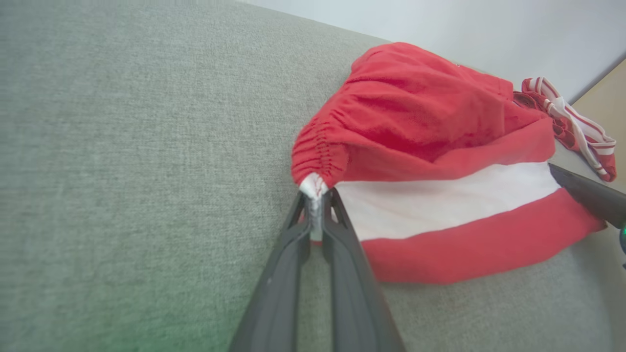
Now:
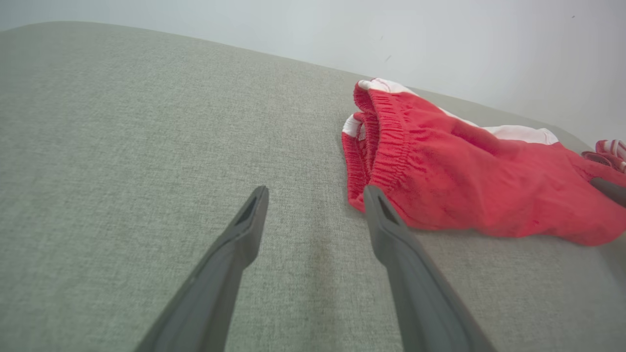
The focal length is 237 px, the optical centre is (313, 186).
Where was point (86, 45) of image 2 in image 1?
out of view
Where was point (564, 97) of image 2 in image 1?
[491, 42]
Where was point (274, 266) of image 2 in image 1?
[79, 277]
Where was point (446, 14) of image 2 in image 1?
out of view
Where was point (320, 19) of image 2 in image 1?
out of view
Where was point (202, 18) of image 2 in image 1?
out of view
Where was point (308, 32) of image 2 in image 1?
out of view
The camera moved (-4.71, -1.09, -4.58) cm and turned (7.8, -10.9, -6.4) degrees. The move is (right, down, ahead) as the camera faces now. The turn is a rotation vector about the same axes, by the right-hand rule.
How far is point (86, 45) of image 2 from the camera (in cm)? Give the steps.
Same point in image 1: out of view, so can't triangulate
Depth by eye ≈ 23.5 cm
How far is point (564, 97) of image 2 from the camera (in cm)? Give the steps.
Same point in image 1: (491, 42)
Lens distortion: too large to triangulate
Depth by eye ≈ 62.2 cm
